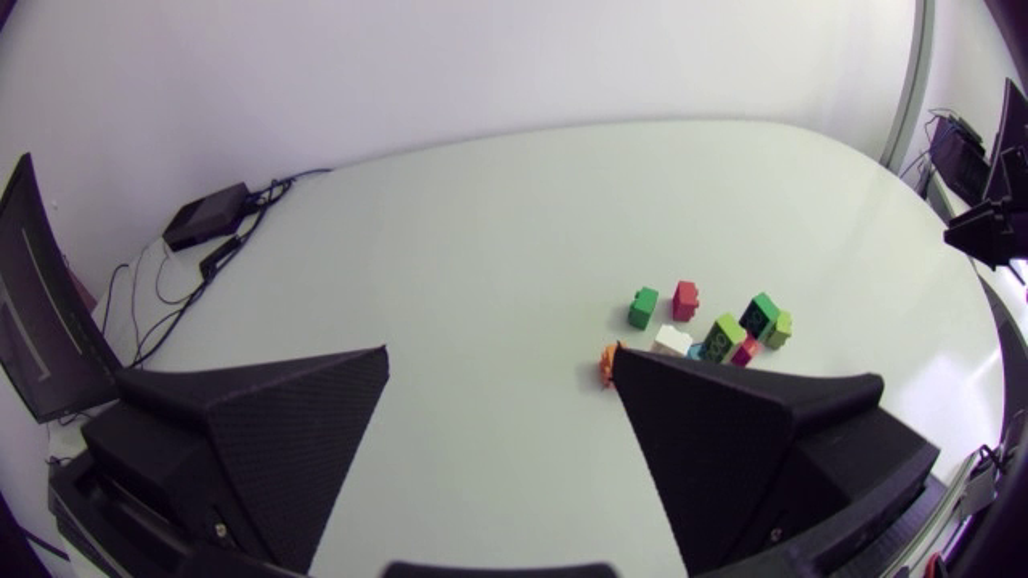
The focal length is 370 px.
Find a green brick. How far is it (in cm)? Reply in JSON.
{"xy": [640, 310], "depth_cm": 34.7}
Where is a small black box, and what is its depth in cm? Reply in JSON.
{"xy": [209, 217], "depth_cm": 57.8}
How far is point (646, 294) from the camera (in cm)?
35.7
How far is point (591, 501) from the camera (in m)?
0.252
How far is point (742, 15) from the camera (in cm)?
50.5
